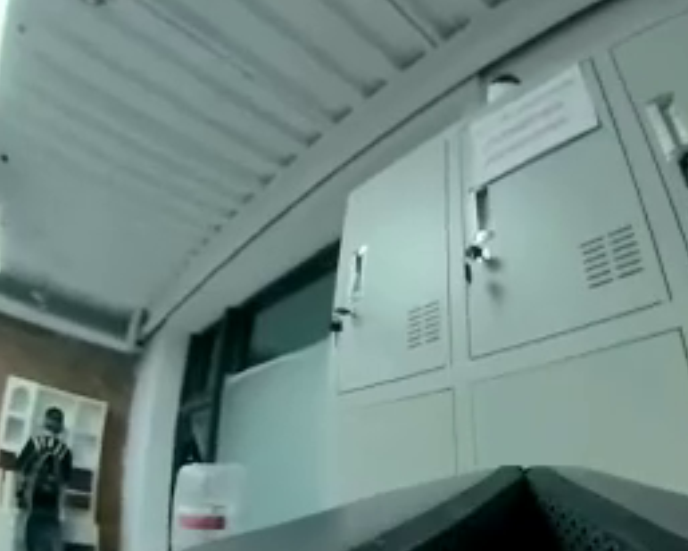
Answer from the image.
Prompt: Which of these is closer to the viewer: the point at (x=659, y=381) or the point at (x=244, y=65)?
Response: The point at (x=659, y=381)

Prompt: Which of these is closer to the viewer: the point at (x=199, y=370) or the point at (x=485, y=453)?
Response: The point at (x=485, y=453)

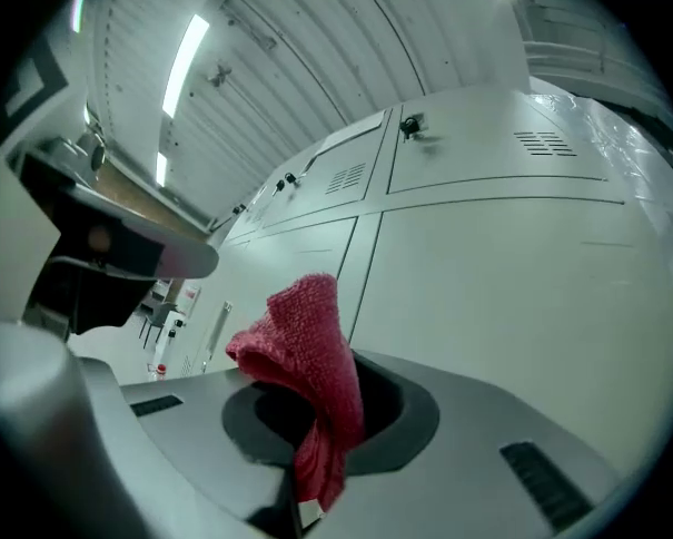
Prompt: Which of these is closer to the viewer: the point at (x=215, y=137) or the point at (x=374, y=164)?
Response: The point at (x=374, y=164)

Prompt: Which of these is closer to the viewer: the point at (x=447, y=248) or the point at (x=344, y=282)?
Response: The point at (x=447, y=248)

